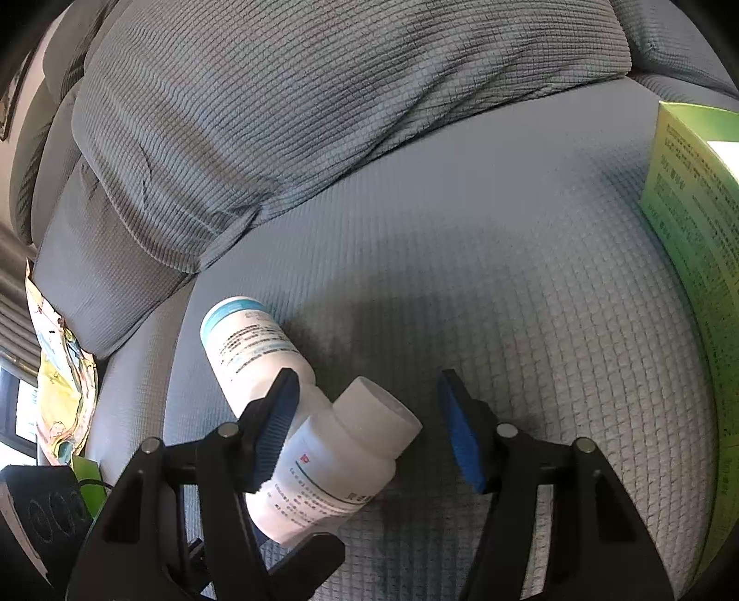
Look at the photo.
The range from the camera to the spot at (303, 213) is 26.3 cm.
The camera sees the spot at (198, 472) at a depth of 5.5 cm.
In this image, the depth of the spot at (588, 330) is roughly 10.0 cm.
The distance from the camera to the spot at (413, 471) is 11.4 cm.
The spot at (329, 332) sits 17.7 cm from the camera.
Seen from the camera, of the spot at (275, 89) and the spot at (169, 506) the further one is the spot at (275, 89).
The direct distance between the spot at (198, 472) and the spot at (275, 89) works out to 24.7 cm.
